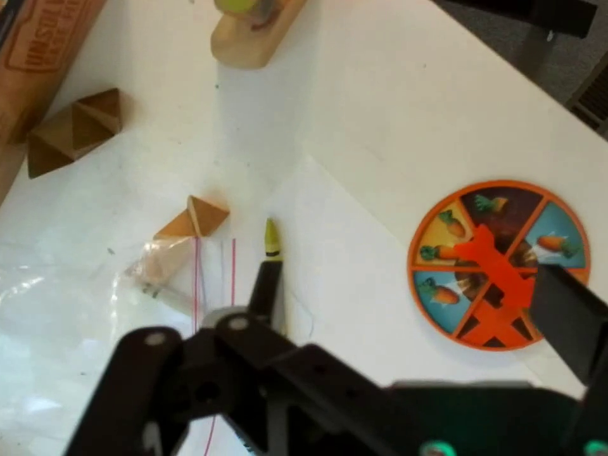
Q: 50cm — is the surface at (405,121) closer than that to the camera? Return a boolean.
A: True
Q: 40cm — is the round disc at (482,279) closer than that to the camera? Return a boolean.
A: True
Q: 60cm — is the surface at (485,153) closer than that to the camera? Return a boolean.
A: True
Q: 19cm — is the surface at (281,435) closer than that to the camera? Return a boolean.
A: True
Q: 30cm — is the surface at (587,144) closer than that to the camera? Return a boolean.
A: True
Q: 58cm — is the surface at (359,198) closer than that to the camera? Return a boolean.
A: True
